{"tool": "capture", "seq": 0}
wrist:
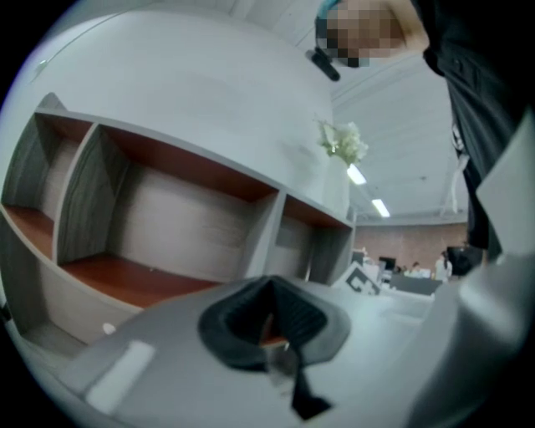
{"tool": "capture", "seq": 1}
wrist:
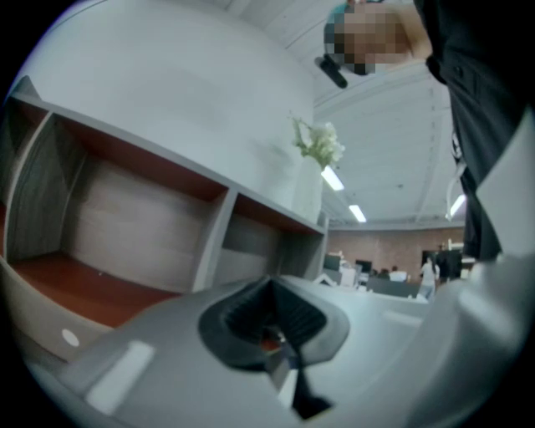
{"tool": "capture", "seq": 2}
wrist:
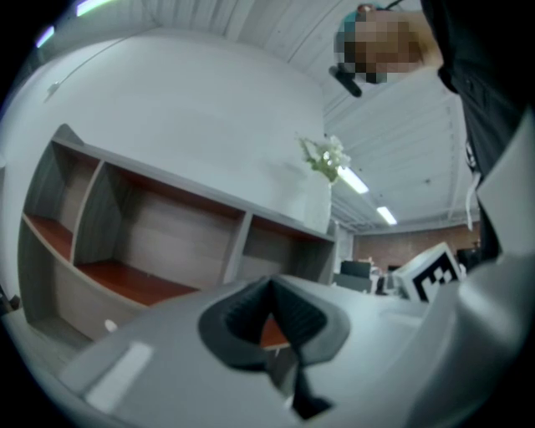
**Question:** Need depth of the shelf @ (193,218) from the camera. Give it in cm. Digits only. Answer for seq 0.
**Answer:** 23.7

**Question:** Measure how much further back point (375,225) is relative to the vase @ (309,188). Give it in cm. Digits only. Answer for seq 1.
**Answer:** 335.0

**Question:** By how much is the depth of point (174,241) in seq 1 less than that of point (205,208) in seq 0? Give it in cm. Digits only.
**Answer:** 4.5

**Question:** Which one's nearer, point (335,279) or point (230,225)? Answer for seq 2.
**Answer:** point (230,225)

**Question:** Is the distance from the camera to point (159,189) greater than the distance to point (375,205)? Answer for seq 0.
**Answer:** No

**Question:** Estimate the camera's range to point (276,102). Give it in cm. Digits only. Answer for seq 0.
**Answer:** 38.7

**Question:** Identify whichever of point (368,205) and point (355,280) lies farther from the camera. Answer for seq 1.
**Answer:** point (368,205)

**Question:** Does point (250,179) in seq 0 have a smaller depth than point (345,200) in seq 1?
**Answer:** Yes

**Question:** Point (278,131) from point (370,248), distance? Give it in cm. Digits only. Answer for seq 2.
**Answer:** 524.1

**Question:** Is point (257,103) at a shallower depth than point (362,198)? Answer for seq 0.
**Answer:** Yes

